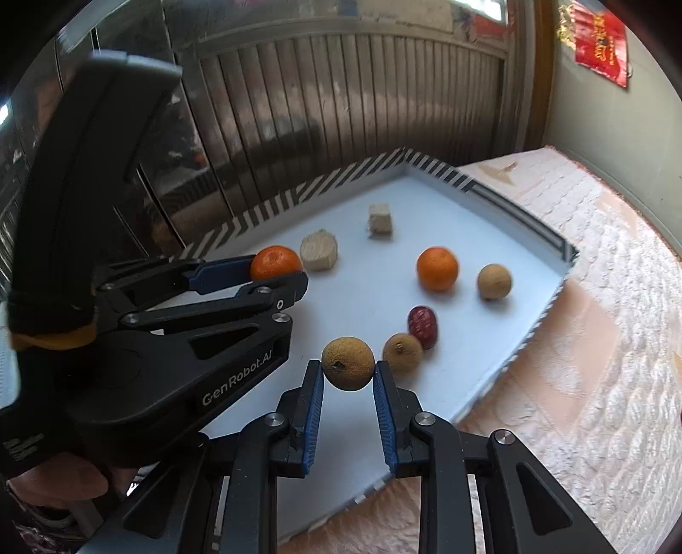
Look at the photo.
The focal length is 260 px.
Using the smaller orange near (x=437, y=264) as the baseline, is the small pale-brown fruit near (x=346, y=356) farther from the camera or closer to it? closer
vertically in the picture, does the small pale-brown fruit near (x=346, y=356) go down or up to reach the smaller orange near (x=437, y=264)? up
Which way must the beige fruit near (x=493, y=278) move to be centred horizontally in the photo, right or left? left
Relative position in the image: is the beige fruit near (x=493, y=278) right or left of the small pale-brown fruit near (x=346, y=356)? right
